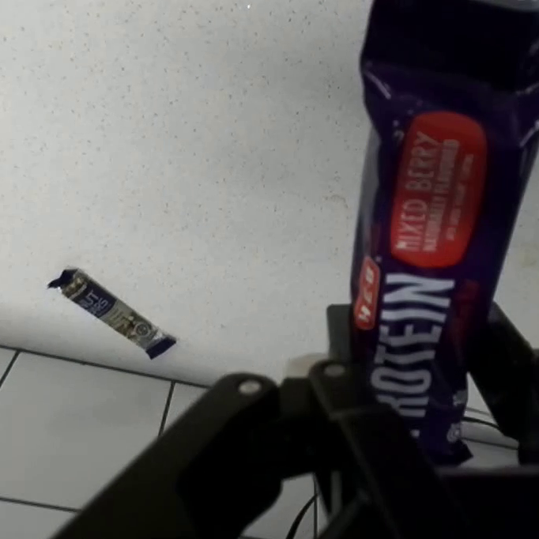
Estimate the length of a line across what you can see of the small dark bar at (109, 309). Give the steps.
Physical span ≈ 16.1 cm
Endpoints: (60, 275), (166, 350)
Apparent span = √((166 - 60)² + (350 - 275)²) = 130 px
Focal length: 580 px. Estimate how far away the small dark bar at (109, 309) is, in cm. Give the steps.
Distance from the camera = focal length × physical span / apparent span = 580 × 16.1 / 130 = 71.8 cm
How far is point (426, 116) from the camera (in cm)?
11.3
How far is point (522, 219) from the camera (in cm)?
62.7
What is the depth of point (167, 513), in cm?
8.4
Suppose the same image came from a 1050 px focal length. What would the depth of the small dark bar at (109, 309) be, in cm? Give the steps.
Distance from the camera = focal length × physical span / apparent span = 1050 × 16.1 / 130 = 130.0 cm
